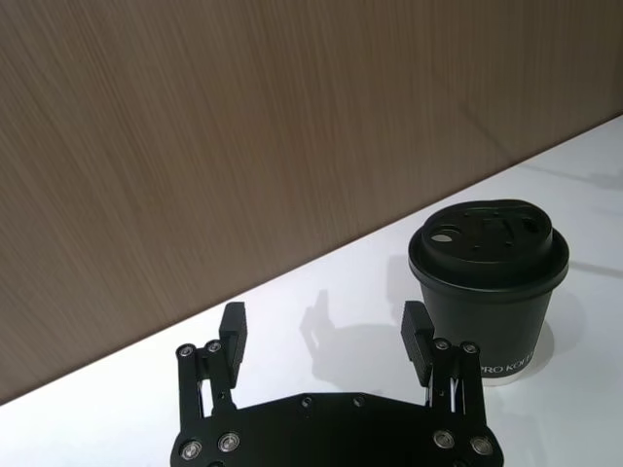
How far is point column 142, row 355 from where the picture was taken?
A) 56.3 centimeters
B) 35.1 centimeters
B
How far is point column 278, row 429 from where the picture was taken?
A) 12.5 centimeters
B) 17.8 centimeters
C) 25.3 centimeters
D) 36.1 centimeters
A
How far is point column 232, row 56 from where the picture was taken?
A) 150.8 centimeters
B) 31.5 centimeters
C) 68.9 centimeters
B
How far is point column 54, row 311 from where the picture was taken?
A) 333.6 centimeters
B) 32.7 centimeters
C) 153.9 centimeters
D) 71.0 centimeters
B
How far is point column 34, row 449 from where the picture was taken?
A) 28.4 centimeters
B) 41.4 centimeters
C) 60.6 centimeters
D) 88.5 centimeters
A
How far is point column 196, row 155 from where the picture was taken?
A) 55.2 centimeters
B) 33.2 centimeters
B
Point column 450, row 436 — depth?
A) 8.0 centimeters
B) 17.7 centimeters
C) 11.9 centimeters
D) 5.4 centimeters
C
